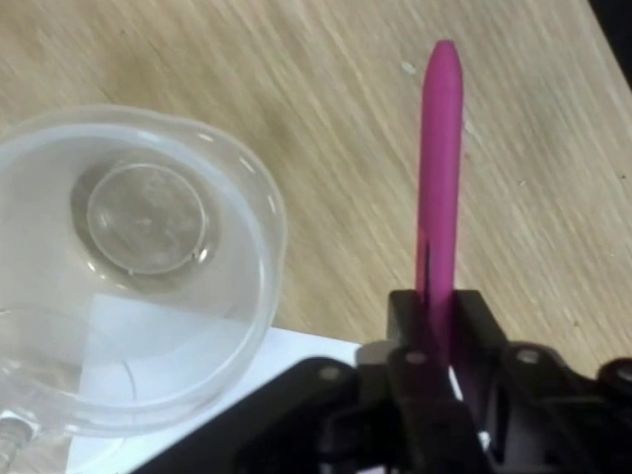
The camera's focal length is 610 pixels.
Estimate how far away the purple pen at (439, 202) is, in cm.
15.2
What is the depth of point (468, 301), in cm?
16.1
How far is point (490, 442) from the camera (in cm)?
13.3
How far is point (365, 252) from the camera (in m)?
0.251
